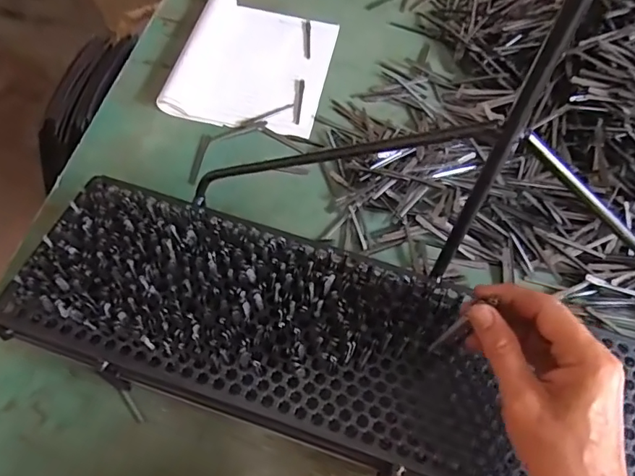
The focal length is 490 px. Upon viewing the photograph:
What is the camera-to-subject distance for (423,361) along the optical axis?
34.8cm

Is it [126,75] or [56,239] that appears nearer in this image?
[56,239]

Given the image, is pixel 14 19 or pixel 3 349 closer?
pixel 3 349

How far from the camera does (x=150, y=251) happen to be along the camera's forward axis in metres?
0.367

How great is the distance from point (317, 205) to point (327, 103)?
145mm

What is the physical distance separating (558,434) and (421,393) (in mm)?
101

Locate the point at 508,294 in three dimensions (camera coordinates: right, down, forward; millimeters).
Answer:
(115, 34, 297)

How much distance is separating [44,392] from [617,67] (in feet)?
2.053

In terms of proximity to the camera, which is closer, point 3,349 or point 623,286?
point 3,349

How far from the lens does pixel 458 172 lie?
0.517m

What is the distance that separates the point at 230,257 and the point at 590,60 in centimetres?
44.3

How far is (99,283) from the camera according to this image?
0.354 m

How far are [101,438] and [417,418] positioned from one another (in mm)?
238

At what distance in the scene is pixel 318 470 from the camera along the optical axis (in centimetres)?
37.5

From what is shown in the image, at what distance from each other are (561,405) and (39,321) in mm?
338

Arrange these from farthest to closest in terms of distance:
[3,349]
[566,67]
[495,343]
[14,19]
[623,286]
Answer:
[14,19] → [566,67] → [623,286] → [3,349] → [495,343]

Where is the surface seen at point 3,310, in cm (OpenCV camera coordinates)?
(-22.8, 5.3, 35.6)

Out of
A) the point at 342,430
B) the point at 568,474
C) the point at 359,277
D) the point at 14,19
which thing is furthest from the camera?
the point at 14,19

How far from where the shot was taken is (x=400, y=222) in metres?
0.481

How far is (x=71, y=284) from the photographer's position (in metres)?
0.354

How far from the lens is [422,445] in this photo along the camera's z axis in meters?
0.320

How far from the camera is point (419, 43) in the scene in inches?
24.66

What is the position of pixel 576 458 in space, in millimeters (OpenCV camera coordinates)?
(132, 112, 250)
